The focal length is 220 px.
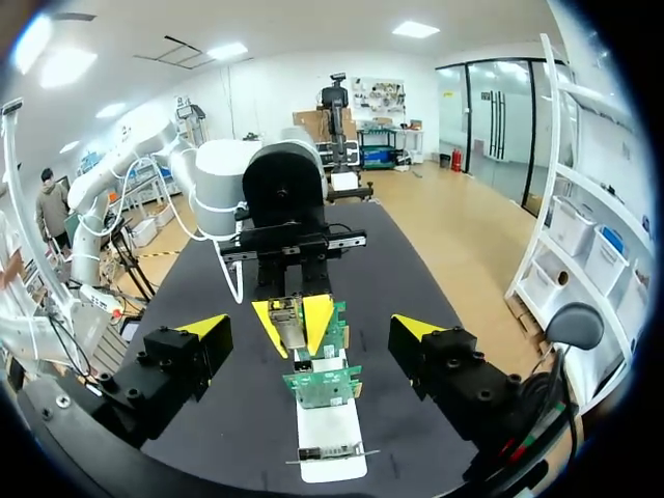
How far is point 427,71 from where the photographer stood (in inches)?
119.40

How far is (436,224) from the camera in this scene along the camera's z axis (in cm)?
199.0

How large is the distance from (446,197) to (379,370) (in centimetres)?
285.0

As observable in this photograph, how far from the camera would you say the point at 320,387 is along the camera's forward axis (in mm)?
172

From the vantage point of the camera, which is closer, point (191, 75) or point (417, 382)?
point (417, 382)

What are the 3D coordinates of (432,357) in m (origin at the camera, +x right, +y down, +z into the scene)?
(0.041, 0.042, 0.063)

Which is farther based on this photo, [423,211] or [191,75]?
[191,75]

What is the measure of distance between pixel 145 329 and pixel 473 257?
80.61 inches

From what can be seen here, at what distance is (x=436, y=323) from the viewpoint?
329 millimetres

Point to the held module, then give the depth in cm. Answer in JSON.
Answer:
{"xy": [287, 317], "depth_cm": 11.3}

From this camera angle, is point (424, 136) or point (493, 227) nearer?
point (493, 227)

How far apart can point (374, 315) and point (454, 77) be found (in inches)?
193.93

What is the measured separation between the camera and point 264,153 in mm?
161

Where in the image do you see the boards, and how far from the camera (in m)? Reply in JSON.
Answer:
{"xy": [324, 382], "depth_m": 0.165}

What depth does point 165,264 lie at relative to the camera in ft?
6.29

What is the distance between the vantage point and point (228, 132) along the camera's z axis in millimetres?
3334

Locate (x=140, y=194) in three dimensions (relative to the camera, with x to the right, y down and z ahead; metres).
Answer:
(-3.928, -1.055, 3.578)

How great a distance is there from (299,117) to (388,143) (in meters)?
1.78

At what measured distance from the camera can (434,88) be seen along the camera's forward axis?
10.670 feet
